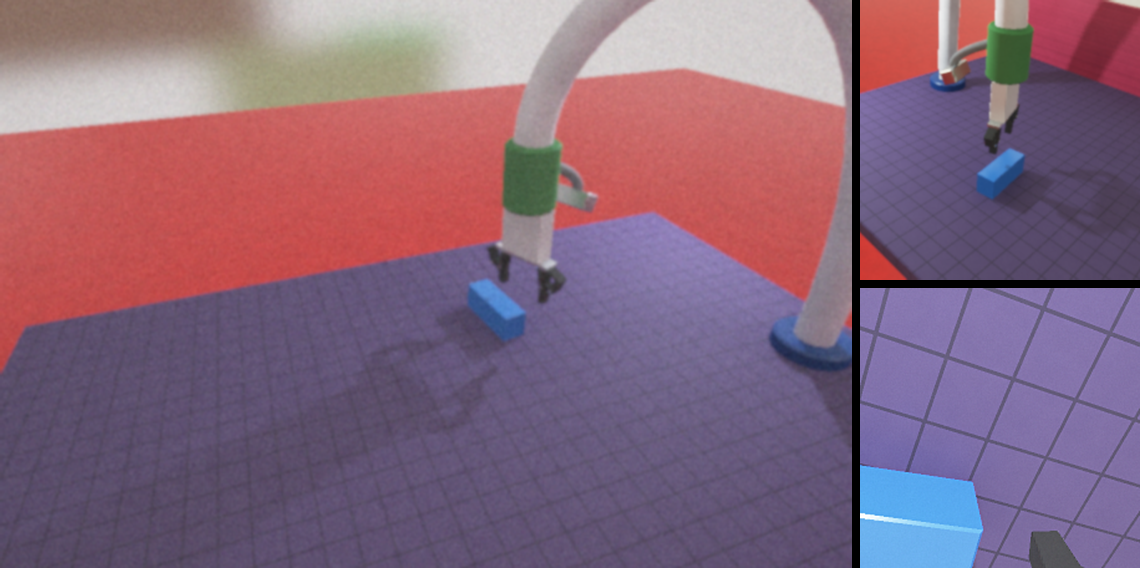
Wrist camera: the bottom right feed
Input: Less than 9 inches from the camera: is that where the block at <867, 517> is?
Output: yes
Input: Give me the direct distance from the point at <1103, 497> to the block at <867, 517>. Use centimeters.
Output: 11.7
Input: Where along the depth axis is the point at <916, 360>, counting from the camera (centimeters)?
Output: 14.9
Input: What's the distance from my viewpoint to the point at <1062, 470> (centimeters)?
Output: 18.3
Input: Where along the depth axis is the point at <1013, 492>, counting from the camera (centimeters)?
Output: 18.3
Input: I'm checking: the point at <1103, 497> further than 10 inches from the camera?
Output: no
